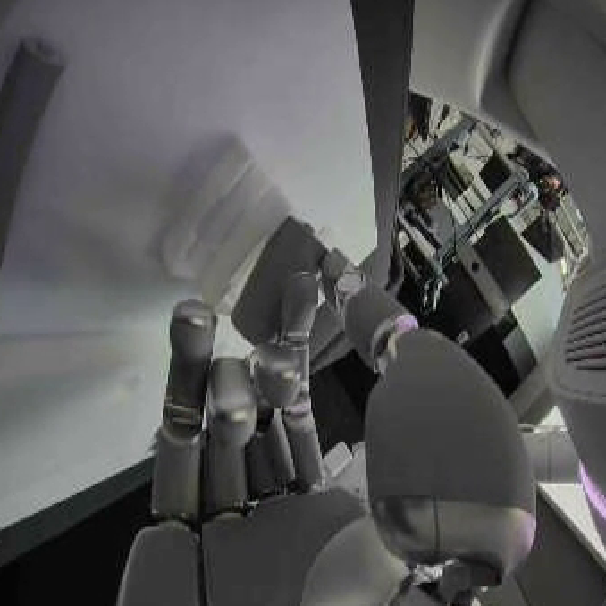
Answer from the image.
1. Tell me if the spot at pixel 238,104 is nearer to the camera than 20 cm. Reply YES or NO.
YES
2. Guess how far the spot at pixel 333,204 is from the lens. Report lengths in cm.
17.6 cm or so.
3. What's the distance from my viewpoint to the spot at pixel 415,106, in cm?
It's 79.9 cm away.
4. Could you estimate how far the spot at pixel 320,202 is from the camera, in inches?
6.4 in, roughly.
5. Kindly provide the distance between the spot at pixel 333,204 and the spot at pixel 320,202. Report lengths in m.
Roughly 0.016 m in a straight line.
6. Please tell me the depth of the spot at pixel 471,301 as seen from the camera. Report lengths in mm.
991 mm or so.
